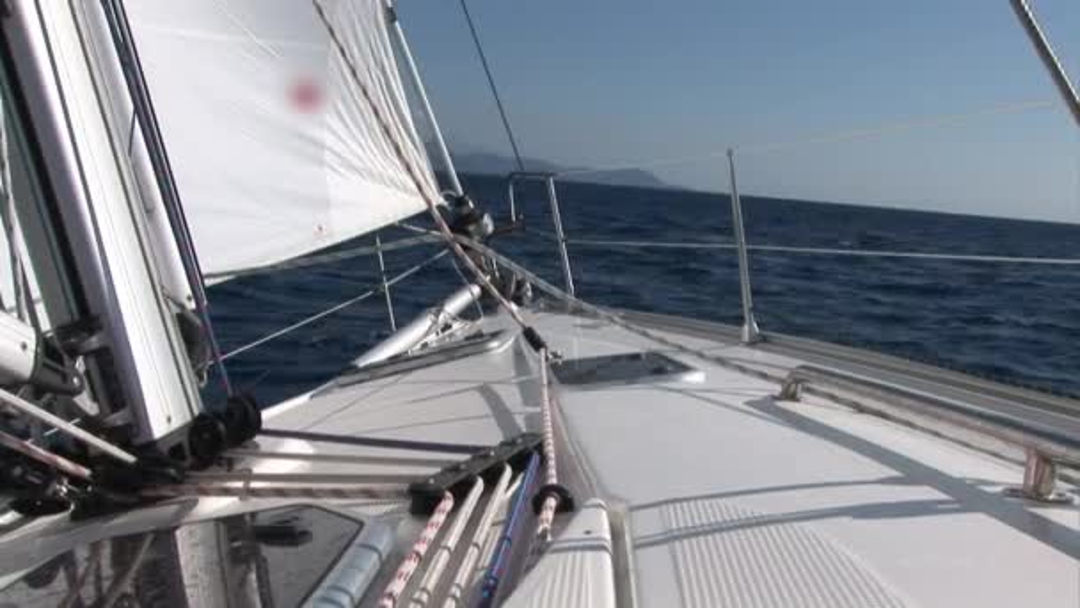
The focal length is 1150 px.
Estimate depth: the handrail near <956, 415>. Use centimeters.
287 cm

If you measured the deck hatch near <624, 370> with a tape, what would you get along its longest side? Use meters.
0.49 m

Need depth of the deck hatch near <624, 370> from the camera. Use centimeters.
380 cm

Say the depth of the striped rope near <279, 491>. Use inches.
110 in

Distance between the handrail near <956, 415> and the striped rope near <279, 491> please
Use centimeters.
169 cm

